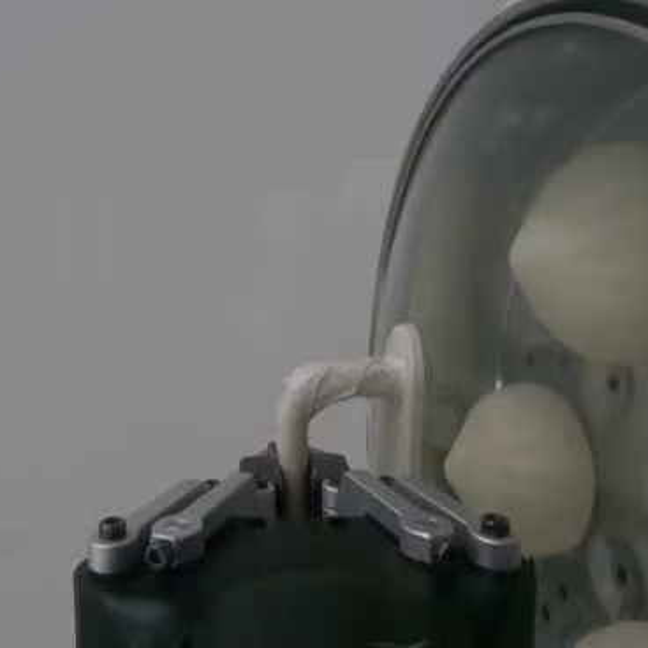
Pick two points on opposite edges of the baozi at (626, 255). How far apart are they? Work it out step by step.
Real span ~ 7.4 cm
Edges: (626, 141), (626, 365)
Apparent span = 365 - 141 = 224 px
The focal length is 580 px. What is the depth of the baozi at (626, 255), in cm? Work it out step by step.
Depth = focal length * real span / apparent span = 580 * 7.4 / 224 = 19.2 cm
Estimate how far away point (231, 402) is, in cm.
45.4
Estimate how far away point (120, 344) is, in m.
0.447
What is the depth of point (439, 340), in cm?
30.2
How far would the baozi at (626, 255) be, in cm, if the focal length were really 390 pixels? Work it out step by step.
Depth = focal length * real span / apparent span = 390 * 7.4 / 224 = 12.9 cm
